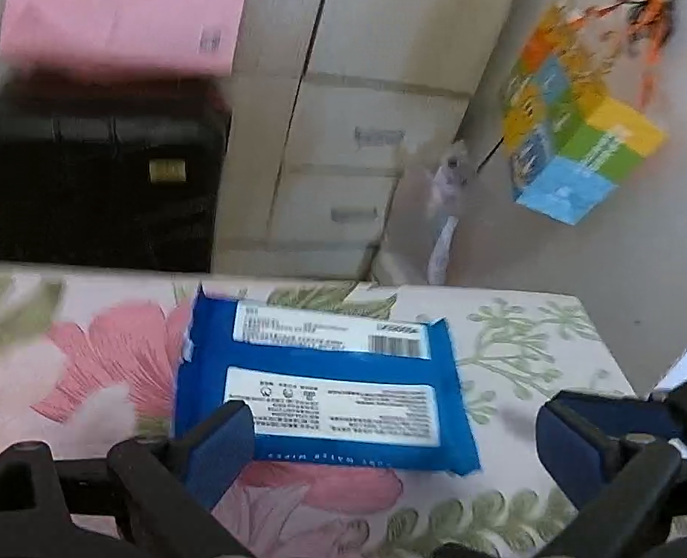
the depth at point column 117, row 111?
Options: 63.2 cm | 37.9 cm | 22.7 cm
63.2 cm
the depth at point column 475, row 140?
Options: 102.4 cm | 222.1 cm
102.4 cm
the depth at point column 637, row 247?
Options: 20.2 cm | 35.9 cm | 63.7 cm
63.7 cm
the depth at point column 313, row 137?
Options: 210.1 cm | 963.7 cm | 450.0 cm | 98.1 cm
98.1 cm
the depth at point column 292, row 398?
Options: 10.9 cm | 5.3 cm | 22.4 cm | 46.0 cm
22.4 cm
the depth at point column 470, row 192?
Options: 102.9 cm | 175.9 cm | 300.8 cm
102.9 cm
